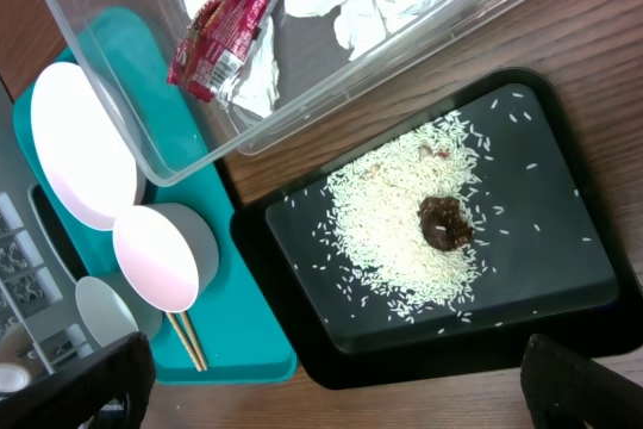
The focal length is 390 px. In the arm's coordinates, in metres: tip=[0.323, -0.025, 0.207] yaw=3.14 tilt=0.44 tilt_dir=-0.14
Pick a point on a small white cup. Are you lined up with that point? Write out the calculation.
Small white cup: pixel (166, 244)
Going straight down, the gripper lands at: (463, 164)
Offset right in the image ~ -0.293 m
Offset up in the image ~ -0.116 m
Image right, in the arm's axes = (cos(yaw), sin(yaw)) = (cos(3.14), sin(3.14)) = (-1.000, 0.002)
Image up, in the arm's axes = (-sin(yaw), cos(yaw)) = (-0.002, -1.000)
Move = offset right * image right + offset up * image up = -0.293 * (-1.000, 0.002) + (-0.116) * (-0.002, -1.000) = (0.293, 0.115) m
Target = tip + move = (0.323, -0.025) + (0.293, 0.115) = (0.616, 0.090) m
Length of the move = sqrt(0.293**2 + 0.115**2) = 0.315 m
Lined up (within 0.02 m)? 0.315 >= 0.02, so no
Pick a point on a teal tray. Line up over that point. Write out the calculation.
Teal tray: pixel (250, 355)
Going straight down, the gripper lands at: (463, 164)
Offset right in the image ~ -0.212 m
Offset up in the image ~ -0.253 m
Image right, in the arm's axes = (cos(yaw), sin(yaw)) = (cos(3.14), sin(3.14)) = (-1.000, 0.002)
Image up, in the arm's axes = (-sin(yaw), cos(yaw)) = (-0.002, -1.000)
Move = offset right * image right + offset up * image up = -0.212 * (-1.000, 0.002) + (-0.253) * (-0.002, -1.000) = (0.213, 0.253) m
Target = tip + move = (0.323, -0.025) + (0.213, 0.253) = (0.536, 0.228) m
Length of the move = sqrt(0.213**2 + 0.253**2) = 0.331 m
Lined up before the move (within 0.02 m)? 0.331 >= 0.02, so no
